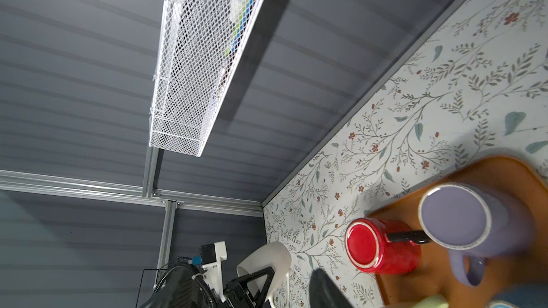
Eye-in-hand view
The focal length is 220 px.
(1) If the robot grabbed at the view's centre and missed the handle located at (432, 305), which way should the next attempt move, left or right?
Solution: Right
(2) In a top-to-bottom list of what's in the photo, would the handle be placed after the purple mug?
Solution: Yes
(3) Seen from the camera, to align the gripper with the handle, should I move the gripper left or right?
Solution: Right
(4) To keep the purple mug in the shot while discarding one half, left or right, which half goes?
Solution: Left
